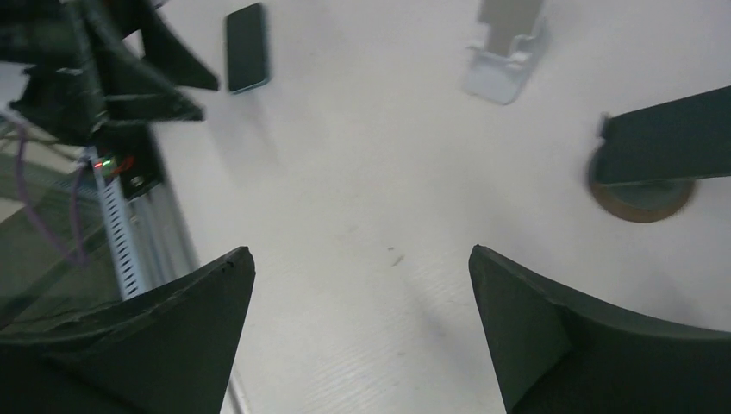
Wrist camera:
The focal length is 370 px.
The actual distance between the spot at (564, 88) and the spot at (295, 82) is close to 34.3 cm.
As for the spot at (613, 373) and the spot at (171, 319), the farther away is the spot at (171, 319).
The depth of the spot at (295, 82) is 52.4 cm.
Relative to the camera, the spot at (190, 142) sits at a depth of 55.0 cm.
Comparing the spot at (76, 330) and the spot at (564, 88), the smaller distance from the camera belongs to the spot at (76, 330).
The range from the camera to the spot at (536, 136) is 40.8 cm.
